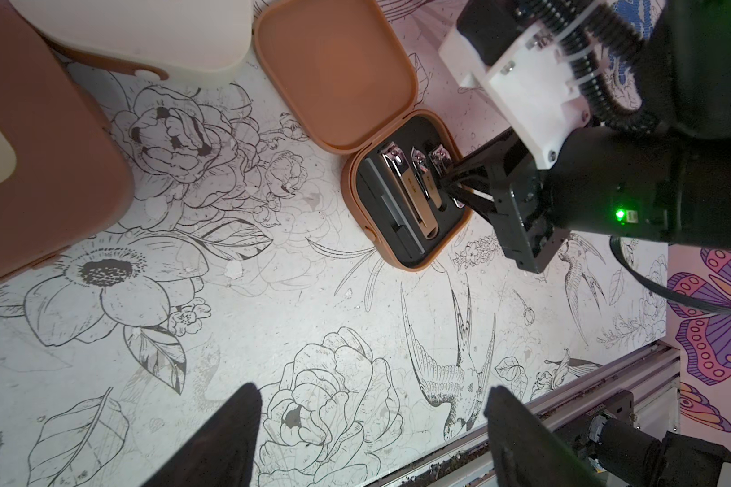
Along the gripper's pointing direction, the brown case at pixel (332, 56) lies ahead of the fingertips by 8 inches.
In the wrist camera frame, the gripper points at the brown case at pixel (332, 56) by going up.
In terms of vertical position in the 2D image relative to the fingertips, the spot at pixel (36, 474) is further down.
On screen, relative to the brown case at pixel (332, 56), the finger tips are lower.
